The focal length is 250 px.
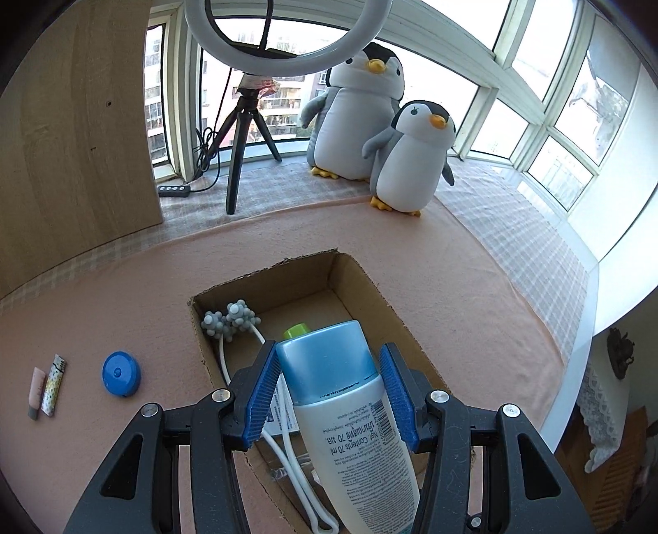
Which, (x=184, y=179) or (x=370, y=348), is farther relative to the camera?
(x=184, y=179)

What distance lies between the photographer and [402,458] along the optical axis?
0.312ft

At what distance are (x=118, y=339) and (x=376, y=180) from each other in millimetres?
466

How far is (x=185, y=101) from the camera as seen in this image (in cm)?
28.3

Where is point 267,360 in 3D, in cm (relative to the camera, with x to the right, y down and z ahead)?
(-2.6, 3.4, 10.1)

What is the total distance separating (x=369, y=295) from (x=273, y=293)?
10.1cm

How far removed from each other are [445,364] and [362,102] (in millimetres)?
439

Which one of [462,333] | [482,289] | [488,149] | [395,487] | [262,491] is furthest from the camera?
[488,149]

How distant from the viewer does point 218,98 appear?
33.6 cm

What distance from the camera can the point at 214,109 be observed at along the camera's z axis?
34.4cm

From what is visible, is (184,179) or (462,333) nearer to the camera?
(462,333)

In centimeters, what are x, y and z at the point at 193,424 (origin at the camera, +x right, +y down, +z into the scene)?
(-4.1, 4.4, 5.9)

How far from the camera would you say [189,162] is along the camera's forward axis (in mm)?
377

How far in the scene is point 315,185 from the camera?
456mm

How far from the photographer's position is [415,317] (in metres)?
0.320

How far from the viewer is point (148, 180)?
273 mm

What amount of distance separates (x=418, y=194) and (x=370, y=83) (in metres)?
0.222
